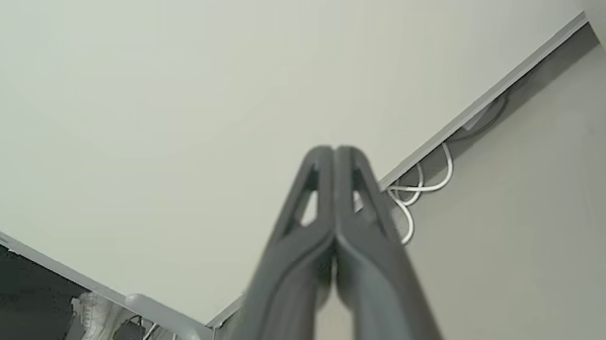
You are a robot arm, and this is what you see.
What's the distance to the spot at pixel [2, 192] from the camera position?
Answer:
Estimated at 84.3 cm.
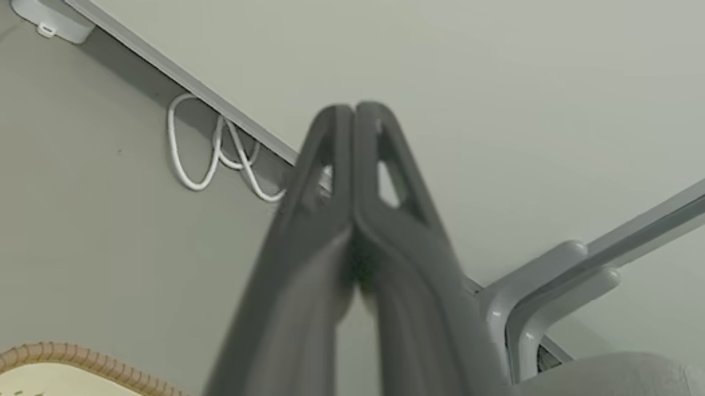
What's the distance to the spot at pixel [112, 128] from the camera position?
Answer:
Estimated at 76.1 cm.
